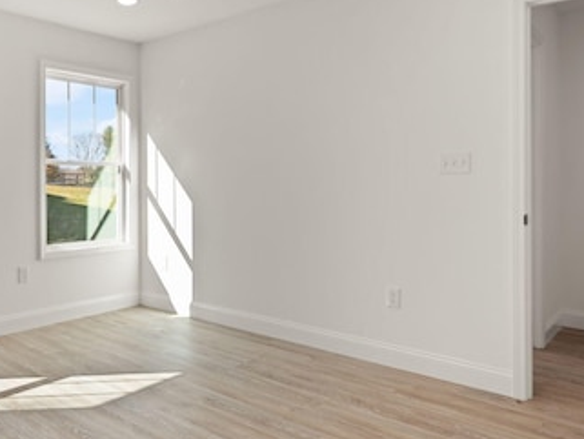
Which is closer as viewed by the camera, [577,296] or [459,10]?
[459,10]

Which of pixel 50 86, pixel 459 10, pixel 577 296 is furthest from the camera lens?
pixel 577 296

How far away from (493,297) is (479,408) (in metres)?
0.63

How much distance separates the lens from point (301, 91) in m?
4.15

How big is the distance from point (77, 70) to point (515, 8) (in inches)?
127

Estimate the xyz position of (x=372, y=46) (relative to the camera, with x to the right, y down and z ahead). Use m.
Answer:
(0.50, -1.15, 3.83)

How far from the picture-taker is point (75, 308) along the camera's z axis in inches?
178

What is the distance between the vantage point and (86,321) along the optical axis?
4.49 meters

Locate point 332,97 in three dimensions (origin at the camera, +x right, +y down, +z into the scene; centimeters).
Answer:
(25, -86, 402)

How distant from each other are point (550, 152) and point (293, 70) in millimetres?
2204

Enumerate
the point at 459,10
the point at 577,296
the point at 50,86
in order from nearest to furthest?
the point at 459,10, the point at 50,86, the point at 577,296

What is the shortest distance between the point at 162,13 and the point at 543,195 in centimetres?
325

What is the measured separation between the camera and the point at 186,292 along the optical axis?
191 inches

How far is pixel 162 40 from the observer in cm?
489

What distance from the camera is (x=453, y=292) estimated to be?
3610 mm

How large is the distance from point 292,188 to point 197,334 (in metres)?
1.34

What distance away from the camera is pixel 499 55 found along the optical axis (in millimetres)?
3396

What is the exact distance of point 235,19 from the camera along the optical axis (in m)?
4.44

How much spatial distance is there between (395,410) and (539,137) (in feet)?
8.48

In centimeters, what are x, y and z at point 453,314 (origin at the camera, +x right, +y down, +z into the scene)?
(92, 56, 361)

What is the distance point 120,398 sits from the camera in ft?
9.81

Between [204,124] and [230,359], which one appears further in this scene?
[204,124]

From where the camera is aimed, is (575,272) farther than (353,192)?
Yes
